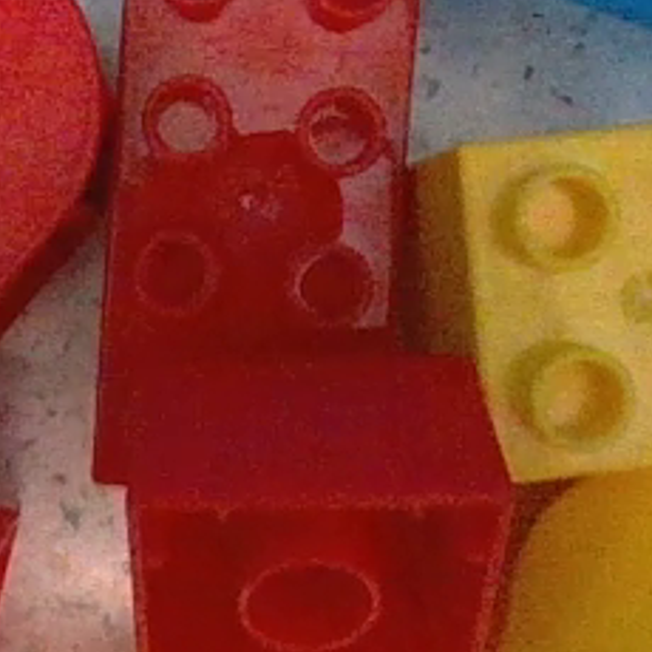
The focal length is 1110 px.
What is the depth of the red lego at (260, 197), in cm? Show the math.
Real size ≈ 3.1 cm
Endpoints: (113, 187), (402, 208)
Size in the image = √((402 − 113)² + (208 − 187)²) = 290 px
Depth = focal length × real size ÷ size in the image = 1110 × 3.1 ÷ 290 = 11.9 cm
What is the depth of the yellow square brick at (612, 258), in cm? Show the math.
Real size ≈ 3.1 cm
Endpoints: (598, 130), (636, 465)
Size in the image = √((636 − 598)² + (465 − 130)²) = 337 px
Depth = focal length × real size ÷ size in the image = 1110 × 3.1 ÷ 337 = 10.2 cm
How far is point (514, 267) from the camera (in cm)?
10.0
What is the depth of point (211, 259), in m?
0.116
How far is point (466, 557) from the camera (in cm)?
9.6
